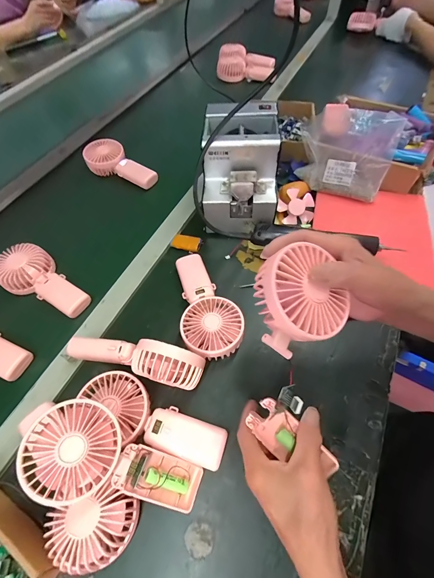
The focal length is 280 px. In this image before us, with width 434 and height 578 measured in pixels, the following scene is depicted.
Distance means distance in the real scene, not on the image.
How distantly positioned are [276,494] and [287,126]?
687 millimetres

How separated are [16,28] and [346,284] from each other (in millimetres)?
1429

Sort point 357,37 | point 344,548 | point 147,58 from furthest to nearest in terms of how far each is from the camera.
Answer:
point 147,58 → point 357,37 → point 344,548

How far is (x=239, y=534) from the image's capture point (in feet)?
0.98

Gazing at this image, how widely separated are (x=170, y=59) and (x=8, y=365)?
147.7cm

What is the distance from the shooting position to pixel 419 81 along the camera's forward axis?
749 mm

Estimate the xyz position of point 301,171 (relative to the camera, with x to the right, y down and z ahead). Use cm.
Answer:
(16.5, -22.9, 54.1)

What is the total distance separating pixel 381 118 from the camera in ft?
1.47

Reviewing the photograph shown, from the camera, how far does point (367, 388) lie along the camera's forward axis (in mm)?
368

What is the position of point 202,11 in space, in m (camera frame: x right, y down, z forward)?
(-0.063, -1.184, 1.183)

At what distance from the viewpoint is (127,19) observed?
114.6 centimetres

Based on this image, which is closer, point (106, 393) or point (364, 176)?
point (106, 393)

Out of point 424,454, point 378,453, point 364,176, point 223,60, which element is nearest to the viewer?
point 378,453

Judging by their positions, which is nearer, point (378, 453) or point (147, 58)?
point (378, 453)

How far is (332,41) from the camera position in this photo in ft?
2.92

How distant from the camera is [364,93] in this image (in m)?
0.83

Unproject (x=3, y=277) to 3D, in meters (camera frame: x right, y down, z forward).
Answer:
(-0.349, -0.019, 0.455)

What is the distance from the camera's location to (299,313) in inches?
9.26

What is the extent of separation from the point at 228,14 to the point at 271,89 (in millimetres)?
629

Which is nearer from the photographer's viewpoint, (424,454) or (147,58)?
(424,454)

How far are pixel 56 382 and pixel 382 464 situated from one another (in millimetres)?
467

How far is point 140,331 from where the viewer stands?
42.3 cm

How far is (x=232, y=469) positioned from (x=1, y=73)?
143.1 centimetres
